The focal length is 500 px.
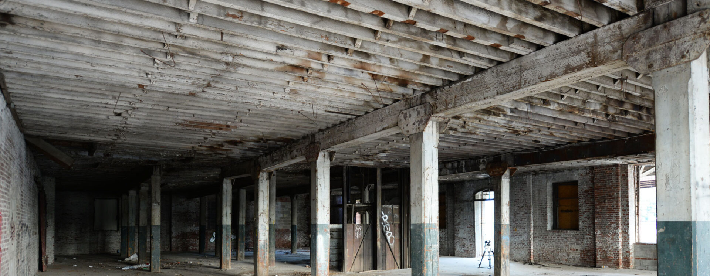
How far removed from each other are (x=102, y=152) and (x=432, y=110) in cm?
961

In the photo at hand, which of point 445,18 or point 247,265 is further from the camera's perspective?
point 247,265

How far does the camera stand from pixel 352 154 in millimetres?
13945

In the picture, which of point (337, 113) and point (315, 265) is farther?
point (315, 265)

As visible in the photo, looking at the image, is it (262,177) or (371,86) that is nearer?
(371,86)

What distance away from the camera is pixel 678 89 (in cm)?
425

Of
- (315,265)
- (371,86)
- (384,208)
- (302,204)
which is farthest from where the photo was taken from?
(302,204)

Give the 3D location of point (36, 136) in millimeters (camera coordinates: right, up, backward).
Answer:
(-6927, 32, -10805)

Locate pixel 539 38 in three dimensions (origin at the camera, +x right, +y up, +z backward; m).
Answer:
(1.99, 1.07, -5.37)

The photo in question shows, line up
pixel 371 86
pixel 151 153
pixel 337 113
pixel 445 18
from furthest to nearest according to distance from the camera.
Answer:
pixel 151 153
pixel 337 113
pixel 371 86
pixel 445 18

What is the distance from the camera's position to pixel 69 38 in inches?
210

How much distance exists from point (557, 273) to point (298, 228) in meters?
17.5

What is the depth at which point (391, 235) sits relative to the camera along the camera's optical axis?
16.2m

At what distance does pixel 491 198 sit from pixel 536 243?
2.97 metres

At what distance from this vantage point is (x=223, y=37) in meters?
5.34

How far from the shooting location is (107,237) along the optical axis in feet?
88.3

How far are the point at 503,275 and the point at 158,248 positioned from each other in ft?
34.5

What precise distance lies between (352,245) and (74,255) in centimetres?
1626

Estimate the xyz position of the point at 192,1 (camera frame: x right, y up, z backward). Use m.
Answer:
(-1.48, 1.24, -4.52)

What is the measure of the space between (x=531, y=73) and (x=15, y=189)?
29.1ft

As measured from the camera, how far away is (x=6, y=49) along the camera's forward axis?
5.58 metres

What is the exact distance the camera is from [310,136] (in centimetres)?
1102

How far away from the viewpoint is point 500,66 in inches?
242
